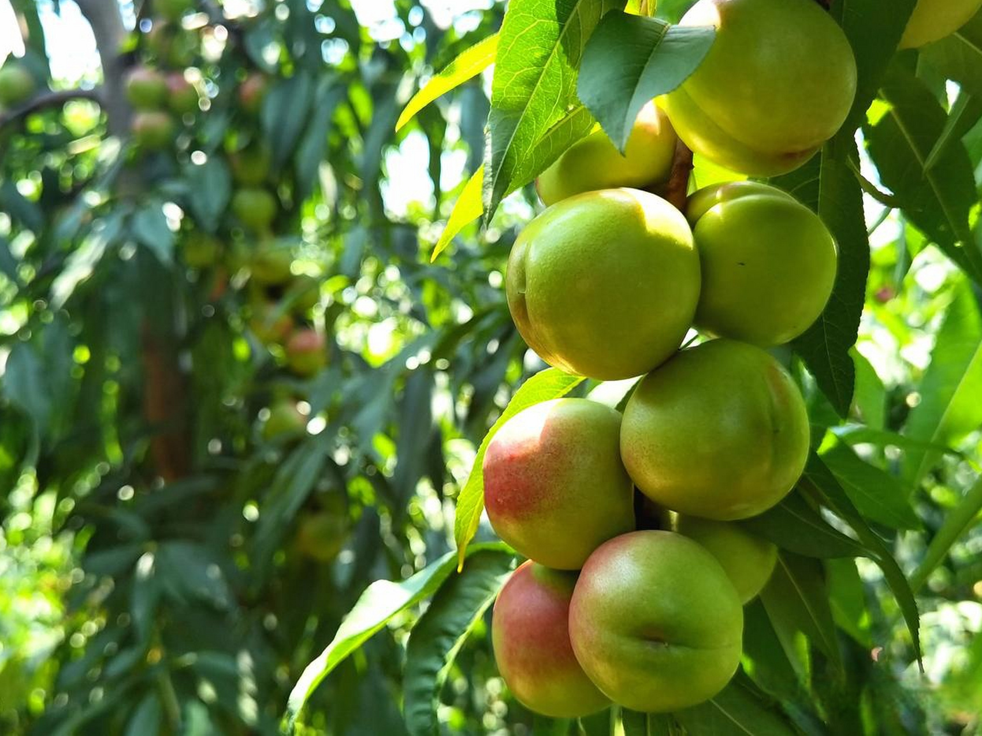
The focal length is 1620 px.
Q1. Estimate the brown branch located at 680,176's real width, not how big it looks in the image. Tell me briefly.
A1. My estimate is 0.6cm.

Q2. What distance is the yellow-green fruit located at 605,283 from the camera at? Tell me briefly.
A2. Somewhere near 44.5cm.

Q3. I want to know how far the green leaf located at 853,270 is from the camera. Tell me briefly.
A3. About 51.3cm.

Q4. will need to grip the yellow-green fruit located at 605,283, how wide is it
Tell me briefly.
A4. About 5.5cm.

